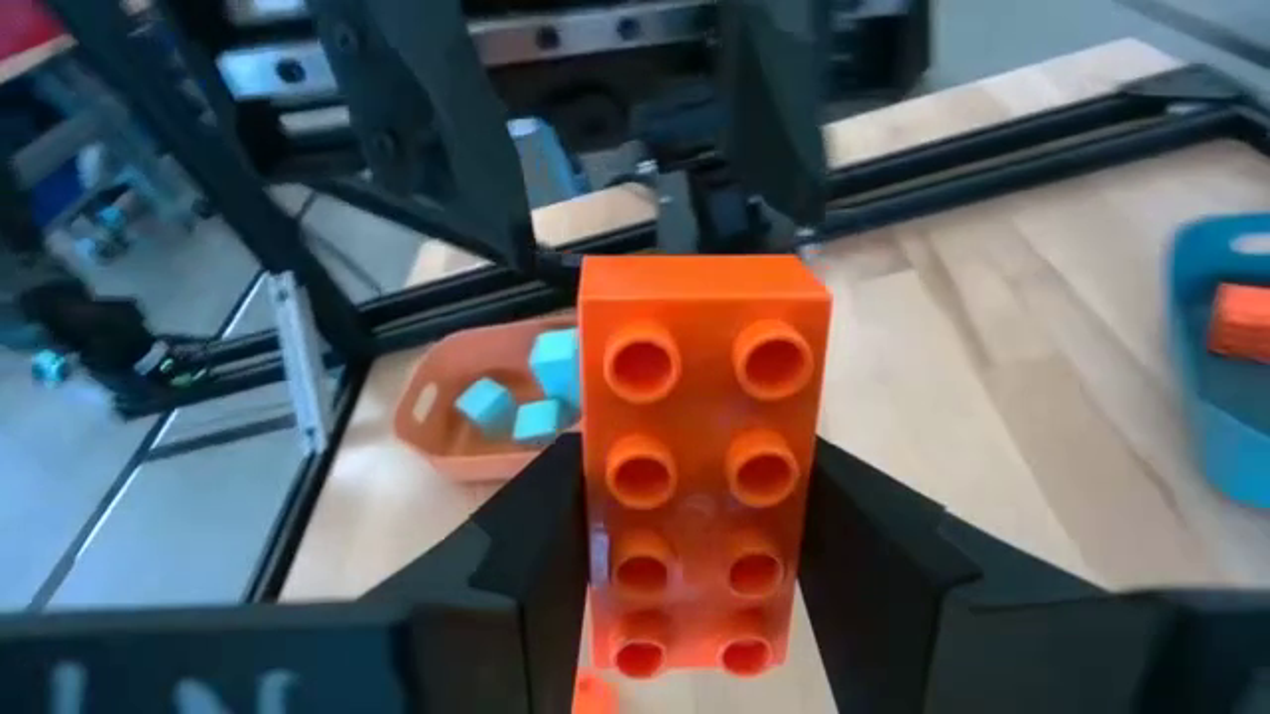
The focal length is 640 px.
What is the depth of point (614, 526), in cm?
9.0
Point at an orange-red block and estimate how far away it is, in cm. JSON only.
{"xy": [699, 455], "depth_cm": 8.6}
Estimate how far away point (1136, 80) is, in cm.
49.9
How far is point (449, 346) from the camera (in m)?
0.47
